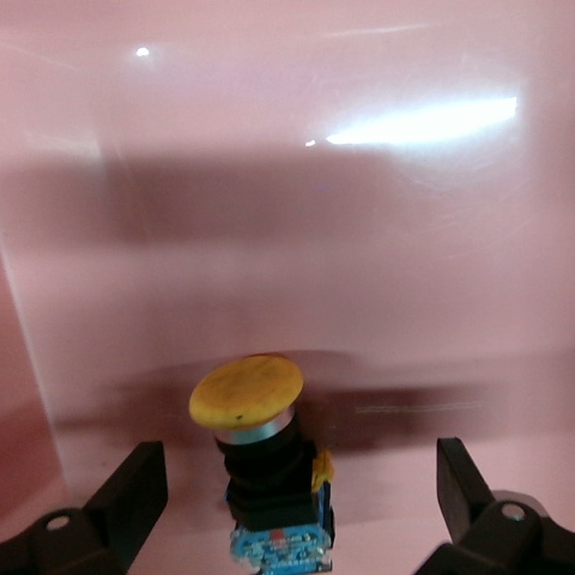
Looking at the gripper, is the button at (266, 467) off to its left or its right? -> Left
